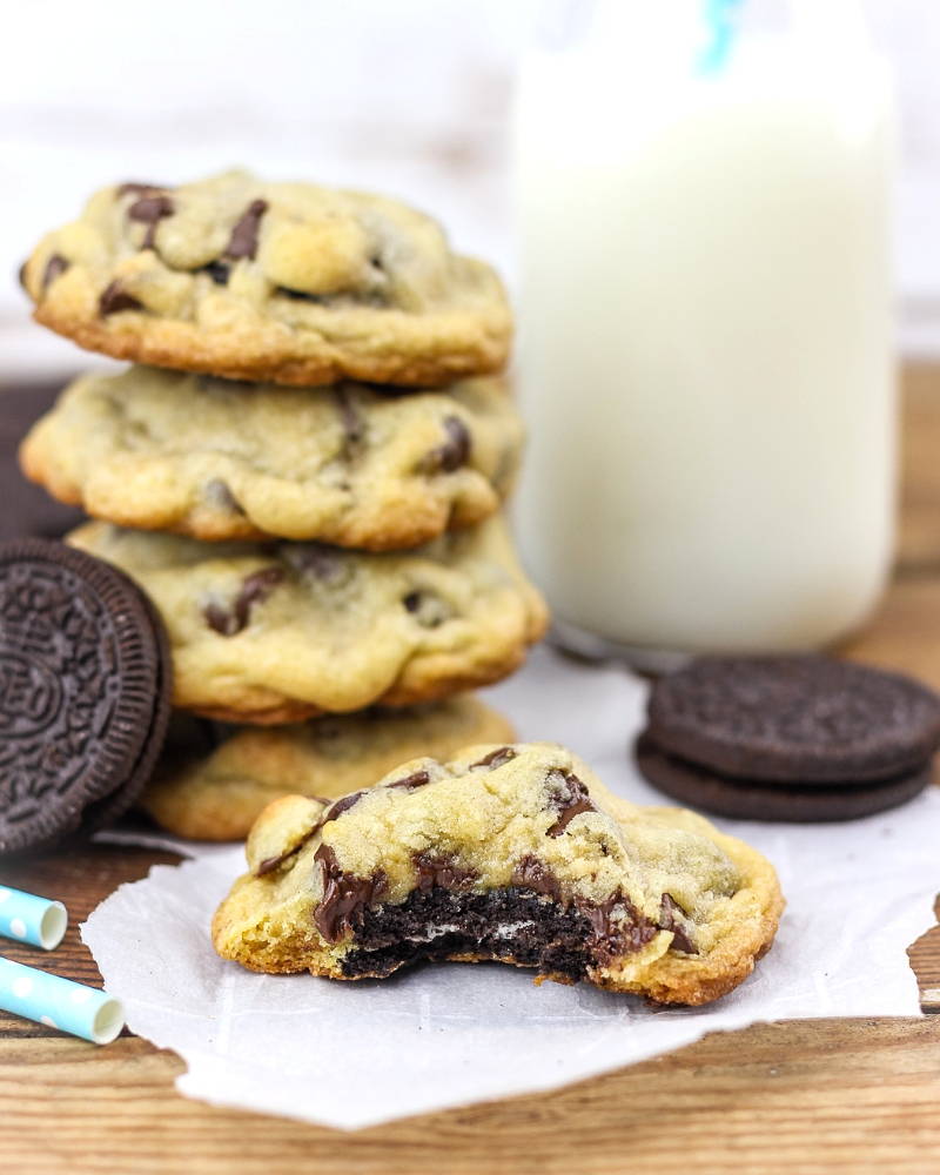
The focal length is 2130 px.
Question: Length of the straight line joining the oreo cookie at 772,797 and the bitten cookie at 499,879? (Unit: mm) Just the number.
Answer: 70

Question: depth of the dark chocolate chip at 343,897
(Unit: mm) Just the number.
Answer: 276

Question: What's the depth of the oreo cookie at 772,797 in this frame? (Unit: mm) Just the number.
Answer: 333

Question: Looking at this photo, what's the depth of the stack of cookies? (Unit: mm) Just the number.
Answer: 315

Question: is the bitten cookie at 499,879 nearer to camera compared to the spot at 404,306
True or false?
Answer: True

